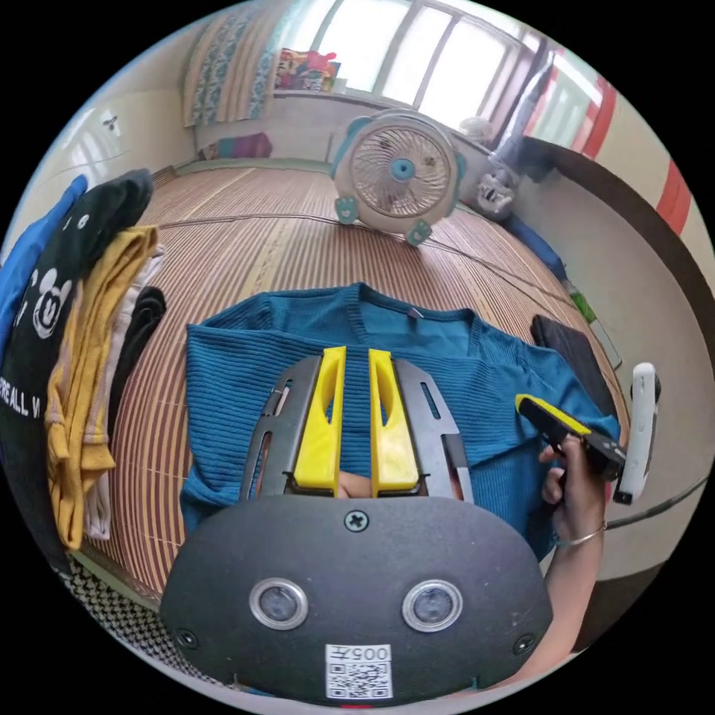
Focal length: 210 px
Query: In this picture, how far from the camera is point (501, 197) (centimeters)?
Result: 101.0 centimeters.
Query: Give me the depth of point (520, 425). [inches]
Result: 11.1 inches.
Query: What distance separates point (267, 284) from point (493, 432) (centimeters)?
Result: 42.1 centimeters.
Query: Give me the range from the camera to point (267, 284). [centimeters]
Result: 31.1 centimeters.
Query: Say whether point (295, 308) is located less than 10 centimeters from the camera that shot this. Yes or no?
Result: No.
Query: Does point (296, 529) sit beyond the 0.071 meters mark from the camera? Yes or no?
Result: No.
